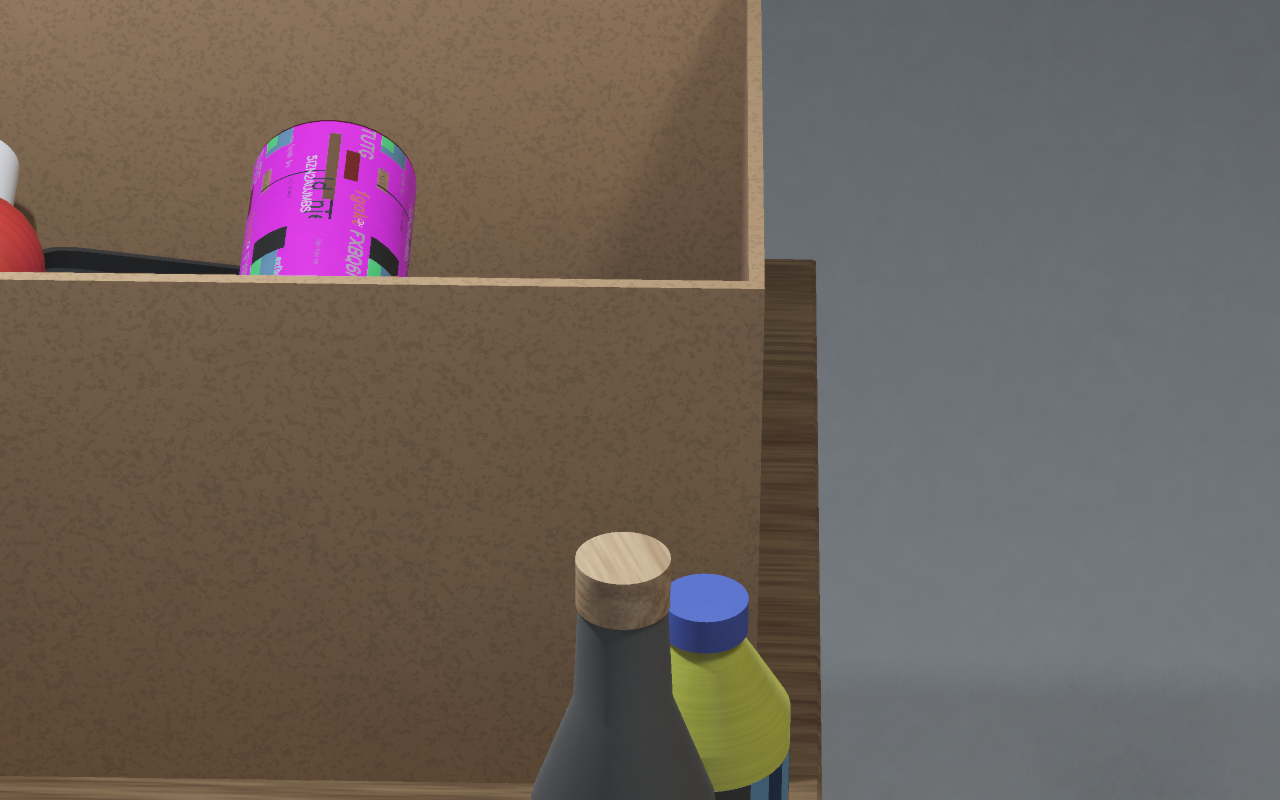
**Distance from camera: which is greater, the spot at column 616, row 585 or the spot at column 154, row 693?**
The spot at column 154, row 693

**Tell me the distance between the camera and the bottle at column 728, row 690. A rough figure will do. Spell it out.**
One hundred thirty-six centimetres

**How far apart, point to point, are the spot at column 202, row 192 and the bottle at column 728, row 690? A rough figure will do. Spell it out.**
Forty-seven centimetres

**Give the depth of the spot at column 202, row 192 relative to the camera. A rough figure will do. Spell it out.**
One hundred seventy-two centimetres

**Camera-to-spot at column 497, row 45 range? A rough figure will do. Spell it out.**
One hundred sixty-eight centimetres

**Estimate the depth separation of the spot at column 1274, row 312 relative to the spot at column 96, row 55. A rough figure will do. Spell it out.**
One hundred seventy centimetres

